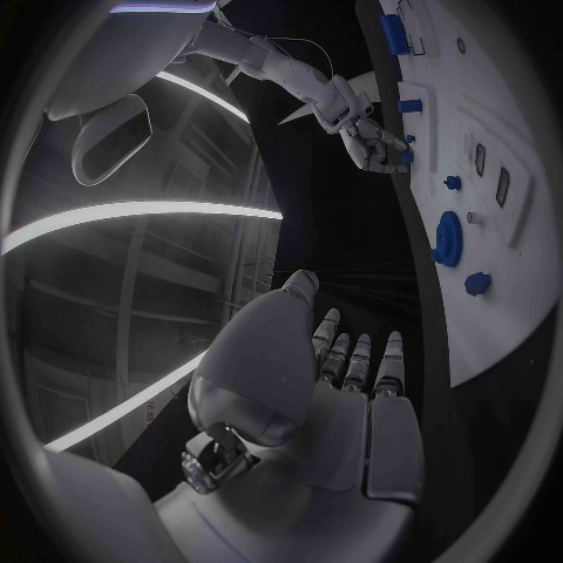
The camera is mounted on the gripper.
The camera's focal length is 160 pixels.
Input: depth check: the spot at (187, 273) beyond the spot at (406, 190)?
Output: yes
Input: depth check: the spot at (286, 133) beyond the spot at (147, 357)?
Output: no
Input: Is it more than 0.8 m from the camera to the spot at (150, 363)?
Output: yes
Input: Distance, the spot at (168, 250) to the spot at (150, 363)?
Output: 1.23 m
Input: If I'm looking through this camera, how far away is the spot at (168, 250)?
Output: 1.73 m
